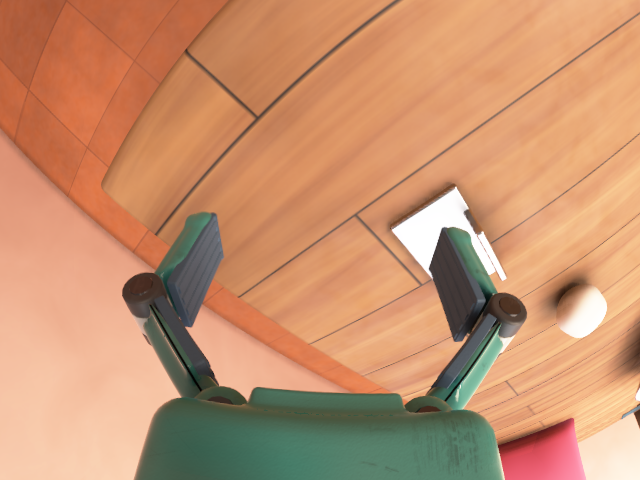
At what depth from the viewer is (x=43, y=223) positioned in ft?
2.931

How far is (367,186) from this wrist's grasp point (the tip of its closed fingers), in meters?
0.076

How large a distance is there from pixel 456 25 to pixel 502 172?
0.333 feet

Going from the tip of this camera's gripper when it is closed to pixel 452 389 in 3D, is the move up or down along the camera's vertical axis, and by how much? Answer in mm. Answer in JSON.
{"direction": "down", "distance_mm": 40}

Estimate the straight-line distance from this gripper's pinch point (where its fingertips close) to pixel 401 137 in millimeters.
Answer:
87

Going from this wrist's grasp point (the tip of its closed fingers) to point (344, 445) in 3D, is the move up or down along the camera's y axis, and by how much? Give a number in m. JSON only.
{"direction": "down", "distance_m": 0.035}

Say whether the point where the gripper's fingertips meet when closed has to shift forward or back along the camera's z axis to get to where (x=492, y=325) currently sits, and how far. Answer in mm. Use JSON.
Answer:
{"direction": "back", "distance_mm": 51}

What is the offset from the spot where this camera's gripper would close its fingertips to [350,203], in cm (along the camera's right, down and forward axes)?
(1.7, -2.5, 7.0)

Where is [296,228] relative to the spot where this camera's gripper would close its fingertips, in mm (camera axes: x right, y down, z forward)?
(-20, -8, 84)

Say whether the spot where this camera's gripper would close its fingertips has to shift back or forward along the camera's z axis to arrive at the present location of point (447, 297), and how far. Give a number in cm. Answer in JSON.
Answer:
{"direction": "back", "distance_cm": 2.0}

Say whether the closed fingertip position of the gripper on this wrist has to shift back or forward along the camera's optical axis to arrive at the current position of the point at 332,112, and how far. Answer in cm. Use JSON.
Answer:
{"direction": "forward", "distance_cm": 3.4}

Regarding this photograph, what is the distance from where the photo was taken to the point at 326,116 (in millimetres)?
172

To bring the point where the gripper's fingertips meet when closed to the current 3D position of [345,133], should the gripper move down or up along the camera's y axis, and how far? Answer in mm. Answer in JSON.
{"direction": "up", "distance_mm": 63}

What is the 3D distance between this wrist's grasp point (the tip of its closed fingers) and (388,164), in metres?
0.080

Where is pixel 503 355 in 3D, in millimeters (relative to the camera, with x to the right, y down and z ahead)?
(224, 141, 320)

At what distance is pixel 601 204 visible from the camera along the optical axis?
191mm

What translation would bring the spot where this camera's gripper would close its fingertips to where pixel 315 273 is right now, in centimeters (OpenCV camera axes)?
(-0.7, 2.6, 10.9)

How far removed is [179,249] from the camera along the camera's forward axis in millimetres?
106

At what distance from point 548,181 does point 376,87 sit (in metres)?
0.145

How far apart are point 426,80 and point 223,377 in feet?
4.483
